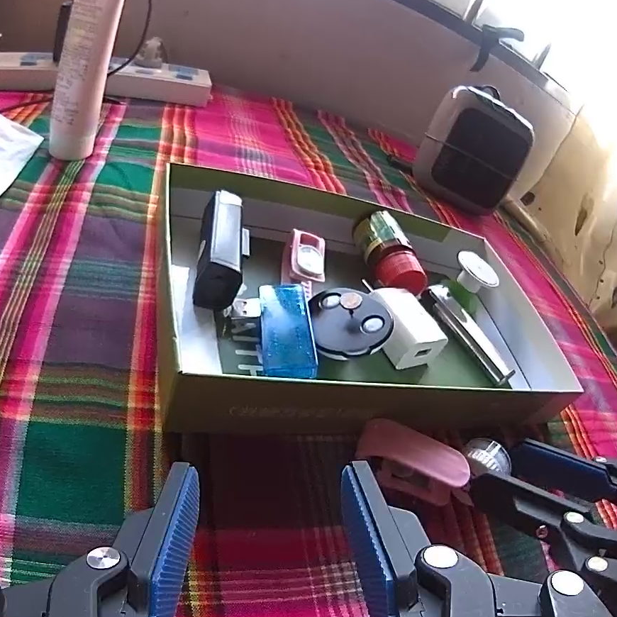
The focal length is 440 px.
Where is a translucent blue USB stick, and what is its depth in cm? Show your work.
Location: (286, 322)
Edge pixels: (261, 332), (312, 331)
Size in pixels = √((312 - 261)² + (332 - 331)²) = 51 px
Real size ≈ 2.2 cm
Depth = focal length × real size / size in pixels = 440 × 2.2 / 51 = 19.0 cm
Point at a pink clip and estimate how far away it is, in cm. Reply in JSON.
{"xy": [419, 466], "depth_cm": 15.9}
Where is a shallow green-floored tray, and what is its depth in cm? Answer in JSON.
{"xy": [215, 386], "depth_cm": 13.7}
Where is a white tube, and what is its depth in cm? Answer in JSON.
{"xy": [76, 107], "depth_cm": 22.6}
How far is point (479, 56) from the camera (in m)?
0.46
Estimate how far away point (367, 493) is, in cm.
10.1
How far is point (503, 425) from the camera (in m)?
0.22
